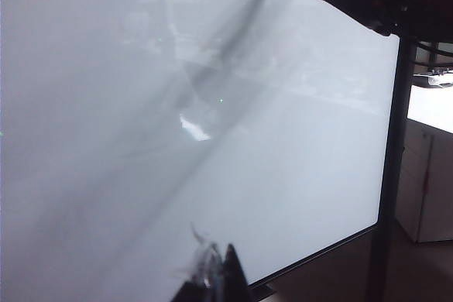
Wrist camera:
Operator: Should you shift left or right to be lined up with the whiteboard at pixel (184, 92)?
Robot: left
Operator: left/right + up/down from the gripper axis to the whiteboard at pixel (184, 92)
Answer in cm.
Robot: 8.4 to the left / 11.2 down
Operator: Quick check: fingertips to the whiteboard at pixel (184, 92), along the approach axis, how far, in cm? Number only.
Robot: 34.5
